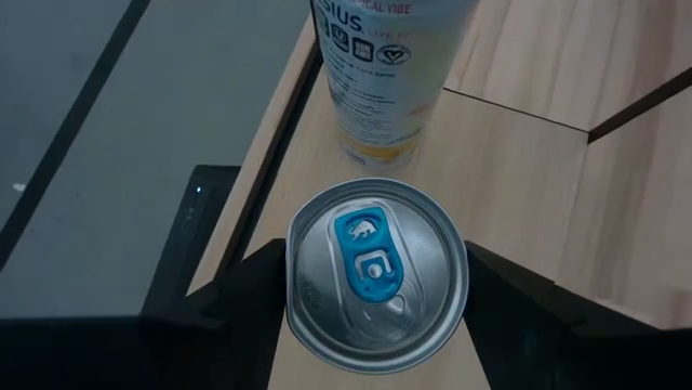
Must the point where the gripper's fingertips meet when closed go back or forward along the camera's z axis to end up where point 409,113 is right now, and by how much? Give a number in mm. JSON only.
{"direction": "forward", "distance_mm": 42}

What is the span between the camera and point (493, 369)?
0.084 meters

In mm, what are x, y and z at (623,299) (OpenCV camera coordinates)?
(205, 75, 258)

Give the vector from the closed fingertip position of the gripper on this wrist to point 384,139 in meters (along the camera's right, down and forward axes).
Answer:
(0.008, -0.049, 0.066)

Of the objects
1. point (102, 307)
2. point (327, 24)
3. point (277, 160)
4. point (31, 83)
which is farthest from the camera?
point (31, 83)

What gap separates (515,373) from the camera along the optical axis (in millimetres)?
75

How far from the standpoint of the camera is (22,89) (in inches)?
48.96

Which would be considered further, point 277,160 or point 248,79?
point 248,79

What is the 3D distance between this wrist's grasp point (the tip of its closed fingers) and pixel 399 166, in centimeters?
12.7

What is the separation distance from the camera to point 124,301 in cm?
108.0

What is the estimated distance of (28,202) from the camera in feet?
3.778

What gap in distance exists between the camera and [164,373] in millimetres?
38

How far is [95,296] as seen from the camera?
108.5 centimetres

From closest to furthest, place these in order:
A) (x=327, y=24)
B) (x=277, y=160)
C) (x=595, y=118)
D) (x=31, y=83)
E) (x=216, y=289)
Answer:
(x=216, y=289)
(x=327, y=24)
(x=277, y=160)
(x=595, y=118)
(x=31, y=83)

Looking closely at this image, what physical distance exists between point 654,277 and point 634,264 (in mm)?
16

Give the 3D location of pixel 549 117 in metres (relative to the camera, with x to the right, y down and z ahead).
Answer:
(0.169, -0.068, 0.292)

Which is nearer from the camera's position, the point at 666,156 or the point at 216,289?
the point at 216,289

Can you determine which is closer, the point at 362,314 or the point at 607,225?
the point at 362,314

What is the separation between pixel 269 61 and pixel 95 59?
0.641m

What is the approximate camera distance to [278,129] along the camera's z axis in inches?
10.71

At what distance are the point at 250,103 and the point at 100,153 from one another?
538 millimetres

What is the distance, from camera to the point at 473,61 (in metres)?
0.306

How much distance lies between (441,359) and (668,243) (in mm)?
207

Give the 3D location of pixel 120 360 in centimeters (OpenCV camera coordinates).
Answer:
(-2.3, 1.6, 3.5)

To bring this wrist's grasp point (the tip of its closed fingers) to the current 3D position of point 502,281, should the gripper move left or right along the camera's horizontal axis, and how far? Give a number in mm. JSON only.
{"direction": "right", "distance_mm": 25}

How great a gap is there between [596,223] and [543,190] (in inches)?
3.11

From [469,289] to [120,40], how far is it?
1.587 metres
